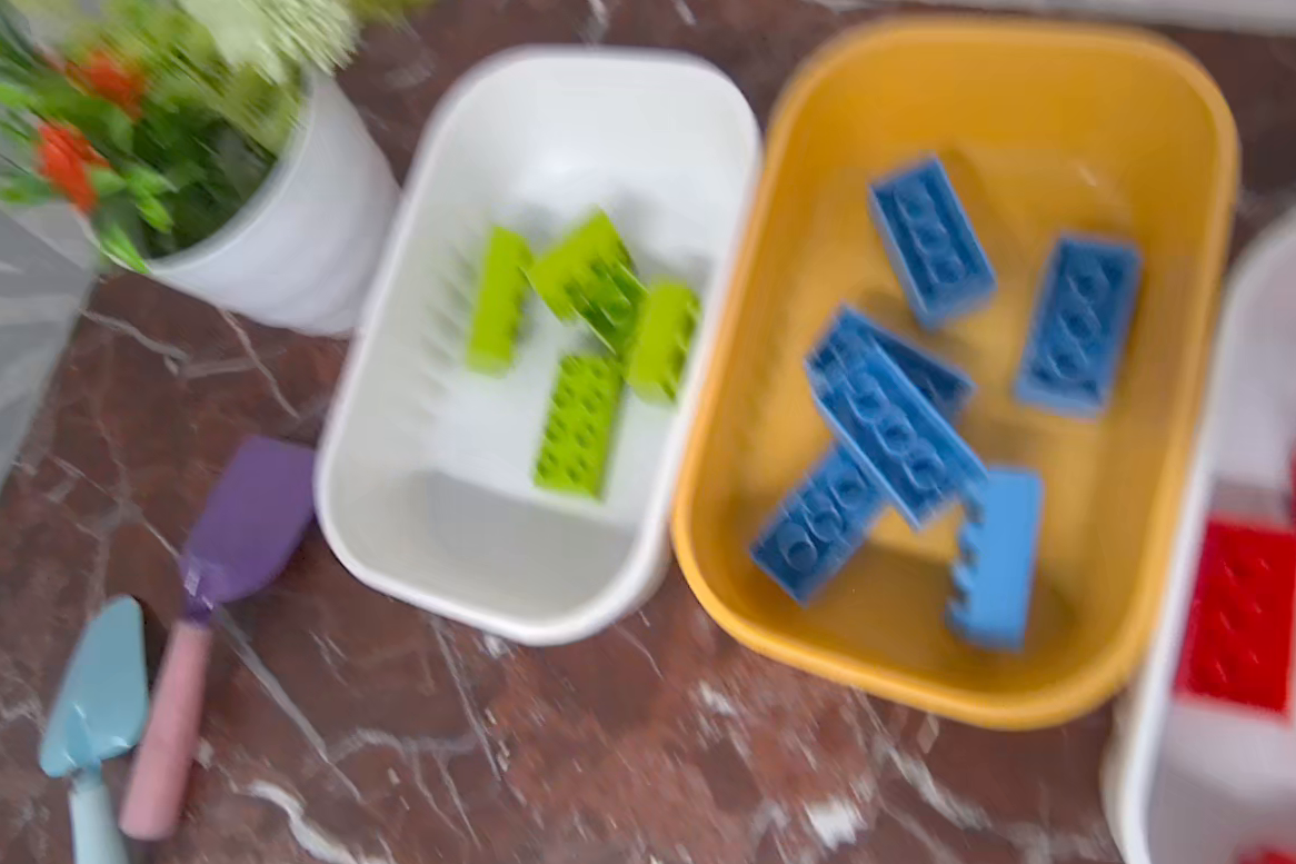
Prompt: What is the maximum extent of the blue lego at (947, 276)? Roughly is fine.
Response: 7cm.

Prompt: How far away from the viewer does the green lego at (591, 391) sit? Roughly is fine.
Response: 36cm.

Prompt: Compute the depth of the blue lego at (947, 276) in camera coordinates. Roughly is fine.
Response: 32cm.

